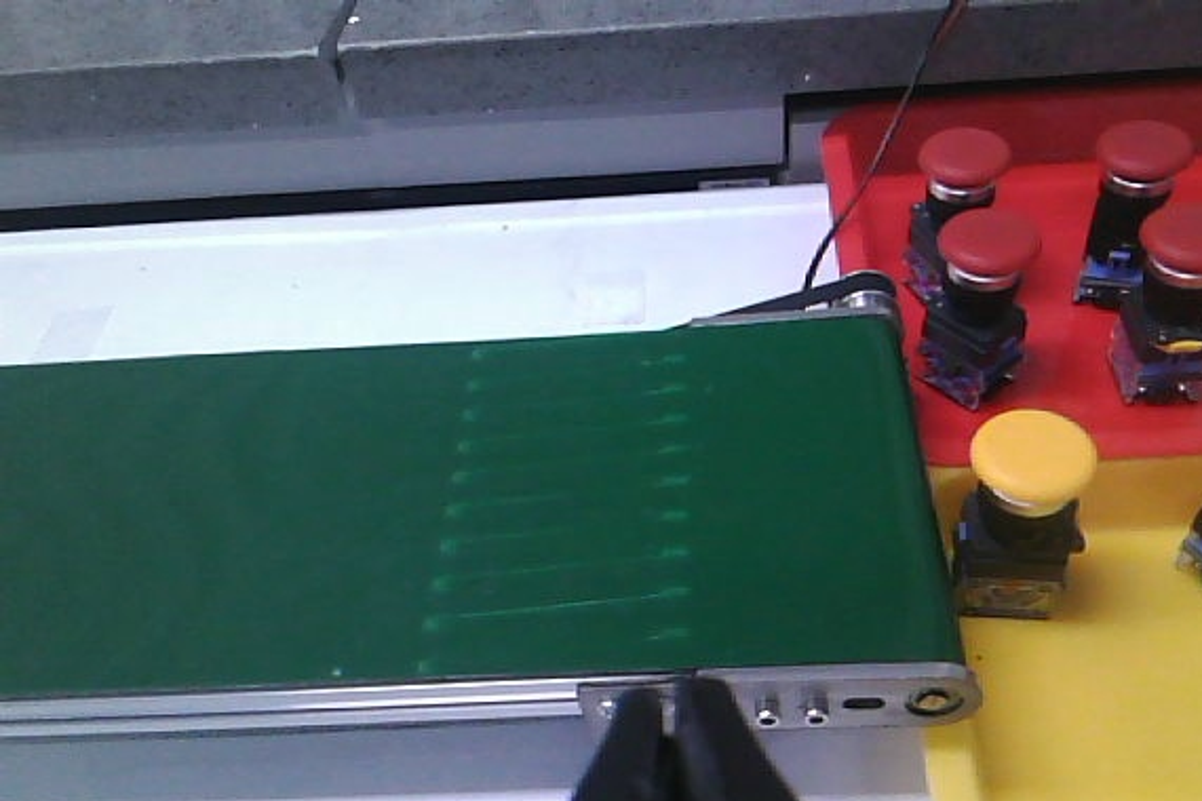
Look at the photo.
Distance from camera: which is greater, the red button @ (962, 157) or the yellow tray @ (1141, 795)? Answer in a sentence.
Out of the red button @ (962, 157) and the yellow tray @ (1141, 795), the one further from the camera is the red button.
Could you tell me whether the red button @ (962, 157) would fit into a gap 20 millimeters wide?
nope
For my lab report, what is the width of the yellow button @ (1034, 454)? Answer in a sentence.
To fit around the yellow button @ (1034, 454), the fingers should spread 3 centimeters.
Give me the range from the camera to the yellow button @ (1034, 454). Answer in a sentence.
From where the picture was taken, the yellow button @ (1034, 454) is about 32 centimeters away.
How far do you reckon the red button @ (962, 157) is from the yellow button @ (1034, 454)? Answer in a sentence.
From the red button @ (962, 157) to the yellow button @ (1034, 454) it is 17 centimeters.
